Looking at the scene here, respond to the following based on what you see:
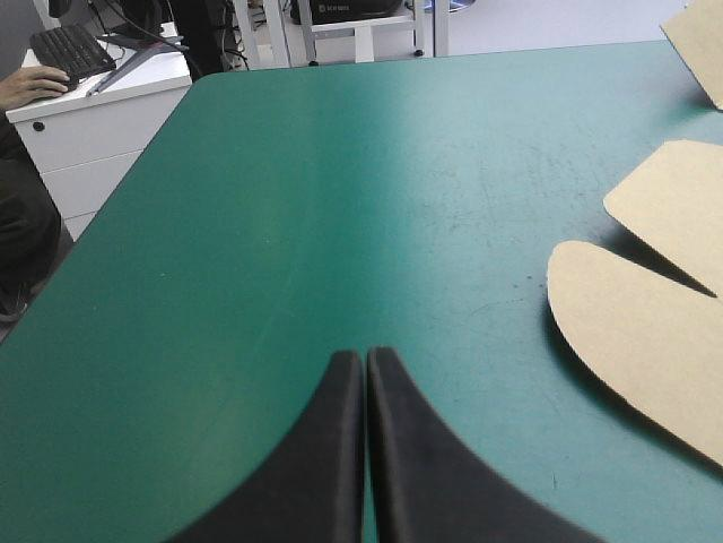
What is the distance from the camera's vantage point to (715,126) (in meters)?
0.50

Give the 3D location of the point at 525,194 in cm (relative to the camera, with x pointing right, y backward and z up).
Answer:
(13.7, -45.2, 3.9)

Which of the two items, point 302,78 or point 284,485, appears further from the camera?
point 302,78

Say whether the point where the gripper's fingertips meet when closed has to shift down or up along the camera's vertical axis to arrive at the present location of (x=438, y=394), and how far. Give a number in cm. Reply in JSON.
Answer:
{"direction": "down", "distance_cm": 5.5}

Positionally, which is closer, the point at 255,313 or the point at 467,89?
the point at 255,313

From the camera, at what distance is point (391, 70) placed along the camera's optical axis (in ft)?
2.15

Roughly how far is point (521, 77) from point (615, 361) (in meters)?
0.39

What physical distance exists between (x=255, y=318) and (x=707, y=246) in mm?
308

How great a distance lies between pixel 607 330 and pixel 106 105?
4.228 ft

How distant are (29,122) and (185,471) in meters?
1.29

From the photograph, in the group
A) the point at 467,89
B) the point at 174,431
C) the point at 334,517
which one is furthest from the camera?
the point at 467,89

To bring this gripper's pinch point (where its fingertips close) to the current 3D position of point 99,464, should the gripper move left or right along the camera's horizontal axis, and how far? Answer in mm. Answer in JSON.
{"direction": "left", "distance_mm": 139}

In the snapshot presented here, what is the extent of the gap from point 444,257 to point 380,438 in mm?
322

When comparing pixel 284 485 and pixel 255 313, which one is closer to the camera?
pixel 284 485

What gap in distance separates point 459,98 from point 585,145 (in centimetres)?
14.5

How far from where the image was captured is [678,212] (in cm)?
41.0

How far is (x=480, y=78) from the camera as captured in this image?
24.31 inches

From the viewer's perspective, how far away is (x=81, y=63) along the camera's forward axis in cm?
135.5

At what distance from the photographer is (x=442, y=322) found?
356 millimetres

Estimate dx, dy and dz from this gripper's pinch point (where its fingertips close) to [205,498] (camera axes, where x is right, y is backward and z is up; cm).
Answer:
(-7.8, -16.4, -9.7)

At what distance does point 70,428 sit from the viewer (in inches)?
12.68

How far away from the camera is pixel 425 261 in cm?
40.1

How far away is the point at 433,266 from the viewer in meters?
0.40

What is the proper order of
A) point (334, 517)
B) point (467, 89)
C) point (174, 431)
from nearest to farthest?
point (334, 517)
point (174, 431)
point (467, 89)

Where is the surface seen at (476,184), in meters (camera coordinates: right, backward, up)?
(0.100, -0.467, 0.048)

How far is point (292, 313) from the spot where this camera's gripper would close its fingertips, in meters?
0.26

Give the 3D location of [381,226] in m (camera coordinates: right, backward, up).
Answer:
(0.020, -0.437, 0.012)
